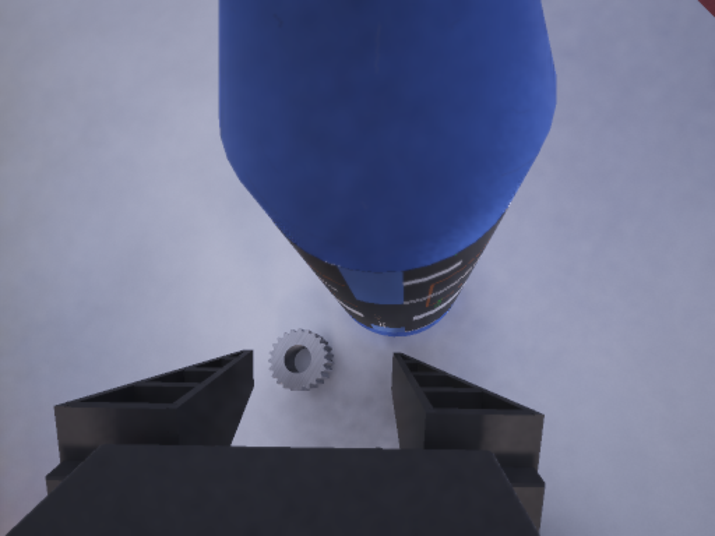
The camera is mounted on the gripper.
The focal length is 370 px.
Query: Estimate how far from the lens the gear at (288, 360) is. No need to be exact.
Result: 17 cm
Query: need distance the bottle at (386, 137) to the gear at (288, 360)
No need to be exact.
Result: 14 cm
Query: So how far away from us is the bottle at (386, 137) in this picture? No need to be exact.
Result: 5 cm
Query: distance pixel (207, 155) and pixel (596, 59)
No need to be exact.
Result: 23 cm
Query: Is pixel (38, 109) more in the foreground than pixel (619, 24)?
Result: no
Query: Where along the depth axis is pixel (207, 155), counting from the camera? No need to be exact.
Result: 22 cm
Query: Range to pixel (689, 57)? No need to be exact.
Result: 20 cm
Query: Which has the larger depth value, pixel (168, 399) or pixel (596, 59)?
Result: pixel (596, 59)
